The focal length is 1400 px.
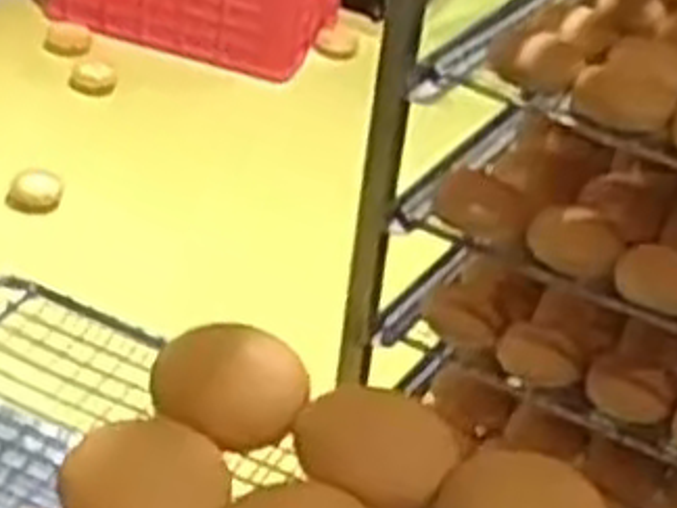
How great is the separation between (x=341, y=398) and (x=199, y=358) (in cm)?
9.3

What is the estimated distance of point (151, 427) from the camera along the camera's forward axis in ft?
2.66

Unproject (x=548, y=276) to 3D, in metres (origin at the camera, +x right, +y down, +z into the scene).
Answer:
(0.224, 0.026, 1.518)

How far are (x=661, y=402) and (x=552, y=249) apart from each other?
0.21m

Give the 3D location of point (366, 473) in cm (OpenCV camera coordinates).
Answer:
(1.8, 13.9, 87.6)

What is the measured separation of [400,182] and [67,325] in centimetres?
69.1

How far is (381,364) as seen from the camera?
1.65 meters

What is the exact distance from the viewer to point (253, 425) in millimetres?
892

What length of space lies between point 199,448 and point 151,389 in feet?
0.25

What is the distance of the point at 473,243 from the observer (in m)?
1.51

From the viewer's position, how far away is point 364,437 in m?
0.88

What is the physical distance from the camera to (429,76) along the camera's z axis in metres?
1.44

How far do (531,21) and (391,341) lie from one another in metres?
0.41

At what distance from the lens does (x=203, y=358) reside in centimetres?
88.0

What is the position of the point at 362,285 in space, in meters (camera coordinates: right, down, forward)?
(0.026, 0.036, 1.569)

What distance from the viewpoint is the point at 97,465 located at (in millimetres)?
805

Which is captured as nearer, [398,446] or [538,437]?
[398,446]

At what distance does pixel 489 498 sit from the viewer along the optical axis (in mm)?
807

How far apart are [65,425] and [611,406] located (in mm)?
796
